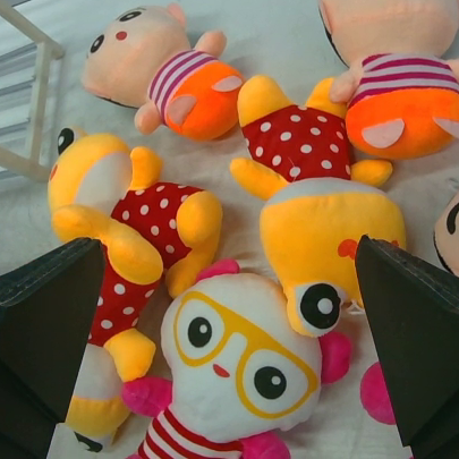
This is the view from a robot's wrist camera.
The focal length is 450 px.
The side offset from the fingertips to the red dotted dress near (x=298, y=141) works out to 2 inches to the right.
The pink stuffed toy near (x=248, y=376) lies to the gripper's right.
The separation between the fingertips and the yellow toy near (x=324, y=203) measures 6 inches.
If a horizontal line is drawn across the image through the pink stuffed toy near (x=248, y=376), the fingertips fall above it.
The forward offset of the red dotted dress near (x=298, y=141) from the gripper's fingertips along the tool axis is 7 inches.
